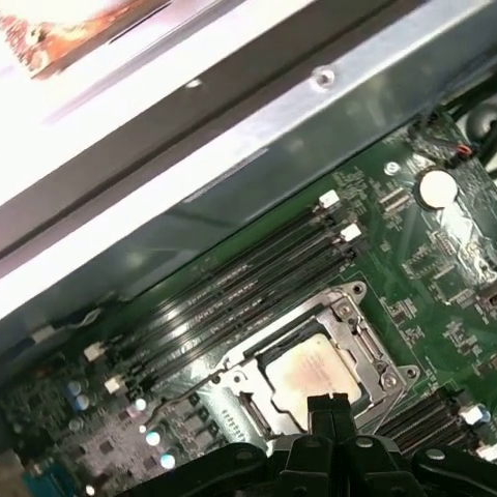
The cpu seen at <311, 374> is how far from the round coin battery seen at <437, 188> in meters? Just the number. 0.121
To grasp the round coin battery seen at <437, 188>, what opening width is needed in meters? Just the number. 0.023
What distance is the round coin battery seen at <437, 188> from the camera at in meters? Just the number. 0.223
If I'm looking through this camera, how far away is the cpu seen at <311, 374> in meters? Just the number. 0.221
